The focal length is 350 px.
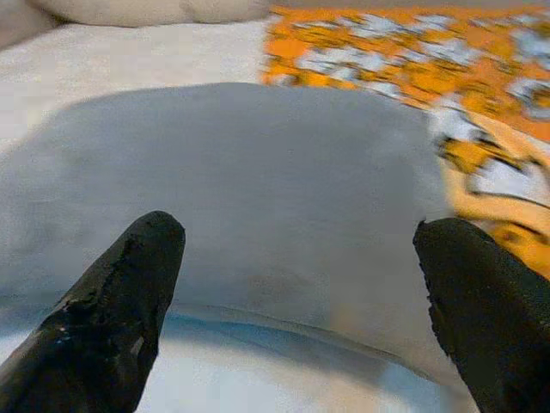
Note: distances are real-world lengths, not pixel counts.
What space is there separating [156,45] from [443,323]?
0.990 metres

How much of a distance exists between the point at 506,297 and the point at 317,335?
142 mm

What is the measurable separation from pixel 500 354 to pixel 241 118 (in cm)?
21.6

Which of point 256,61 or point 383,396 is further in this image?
point 256,61

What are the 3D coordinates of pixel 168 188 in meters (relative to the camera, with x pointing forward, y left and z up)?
(0.220, 0.066, 0.011)

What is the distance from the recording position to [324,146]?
23.1 centimetres

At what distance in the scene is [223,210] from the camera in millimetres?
209

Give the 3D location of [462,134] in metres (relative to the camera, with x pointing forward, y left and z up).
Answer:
(0.393, -0.212, 0.080)

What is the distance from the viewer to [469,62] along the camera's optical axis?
68.9 centimetres

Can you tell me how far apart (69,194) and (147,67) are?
2.113 feet

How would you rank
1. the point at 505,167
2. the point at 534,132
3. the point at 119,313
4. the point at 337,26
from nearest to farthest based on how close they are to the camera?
the point at 119,313 → the point at 505,167 → the point at 534,132 → the point at 337,26

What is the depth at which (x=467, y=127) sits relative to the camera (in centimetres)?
40.2

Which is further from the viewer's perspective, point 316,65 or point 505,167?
point 316,65

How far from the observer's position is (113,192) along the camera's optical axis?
225mm

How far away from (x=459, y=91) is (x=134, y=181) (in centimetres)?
55.8

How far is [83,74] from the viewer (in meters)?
0.760

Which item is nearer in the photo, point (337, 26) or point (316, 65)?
point (316, 65)

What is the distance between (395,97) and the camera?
0.571 m

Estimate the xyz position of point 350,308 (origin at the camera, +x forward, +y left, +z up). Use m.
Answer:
(0.193, -0.042, -0.056)

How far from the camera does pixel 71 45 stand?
36.64 inches

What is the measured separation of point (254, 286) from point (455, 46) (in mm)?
811

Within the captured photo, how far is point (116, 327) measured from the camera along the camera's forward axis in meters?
0.062

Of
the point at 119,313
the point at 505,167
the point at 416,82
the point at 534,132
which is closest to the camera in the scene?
the point at 119,313
